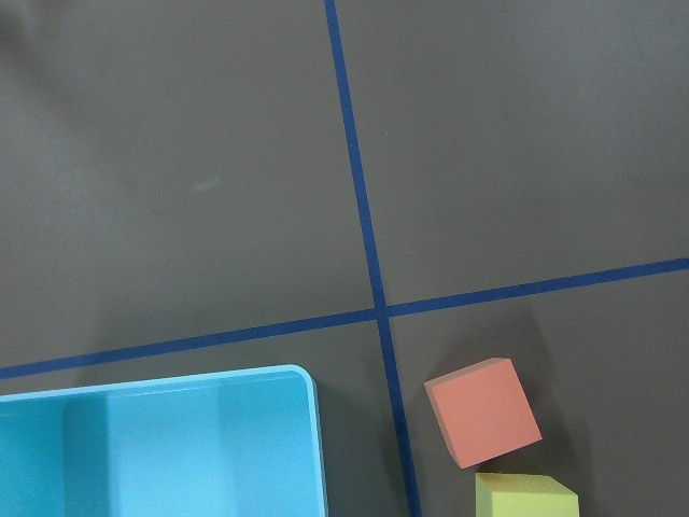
(1) depth of the spot at (154, 125)
Roughly is fine.
Solution: roughly 485 mm
(2) How far is the spot at (154, 125) away from the spot at (582, 242)? Roughly is fine.
Solution: roughly 415 mm
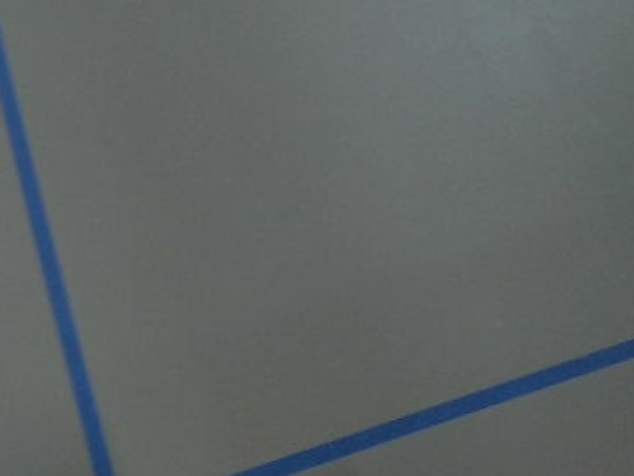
(3) depth of the spot at (476, 193)
Roughly is fine.
Solution: roughly 493 mm
(4) How far is the spot at (346, 75) away from the spot at (436, 26)? Roughly is fine.
Solution: roughly 67 mm
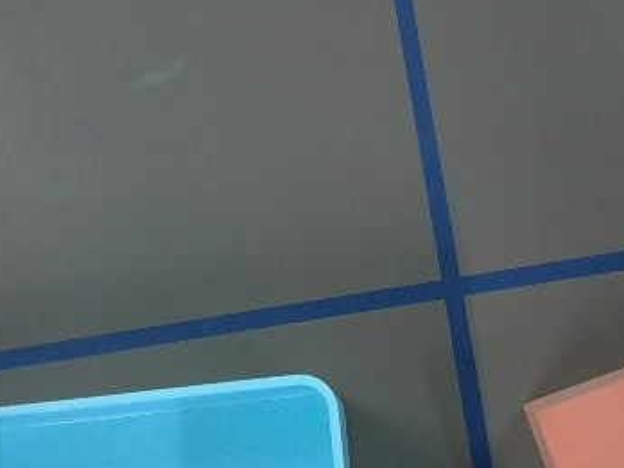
(5) depth of the spot at (180, 312)
Roughly is fine.
Solution: roughly 461 mm
(6) How far is the spot at (85, 307) away from the spot at (180, 312)? Roughly is fine.
Solution: roughly 53 mm
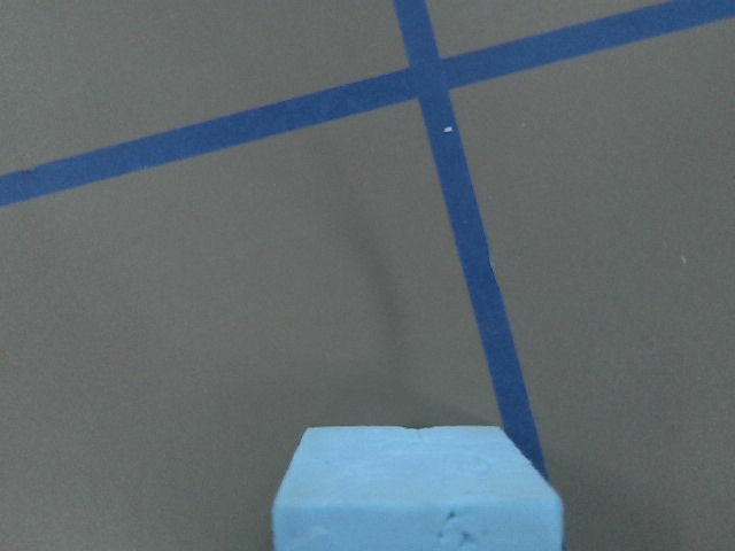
(7) depth of the spot at (582, 172)
Roughly is fine.
Solution: roughly 176 mm
(8) How far is the spot at (493, 153) away from the spot at (113, 304)? Roughly is fine.
Solution: roughly 136 mm
